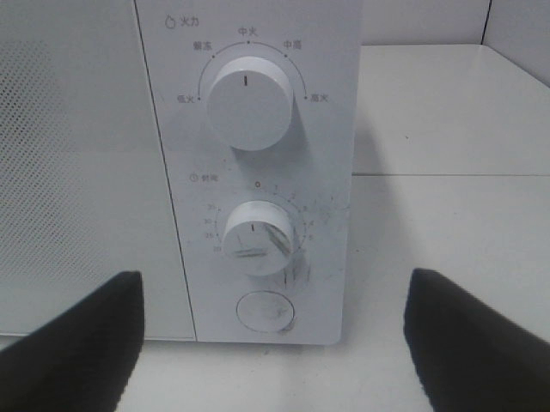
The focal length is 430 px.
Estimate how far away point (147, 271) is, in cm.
25.3
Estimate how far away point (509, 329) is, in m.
0.086
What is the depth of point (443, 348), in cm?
10.0
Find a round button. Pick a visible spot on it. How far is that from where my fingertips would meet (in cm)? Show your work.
Where the fingertips would meet: pixel (275, 300), depth: about 12.0 cm
Round button: pixel (264, 312), depth: about 26.3 cm
Ahead = object depth - fingertip depth = 26.3 - 12.0 = 14.3 cm
Right of the fingertips: about -0.7 cm
Down from the fingertips: about 4.4 cm
Distance = sqrt(ahead^2 + right^2 + down^2) = sqrt(14.3^2 + (-0.7)^2 + 4.4^2) = 15.0 cm
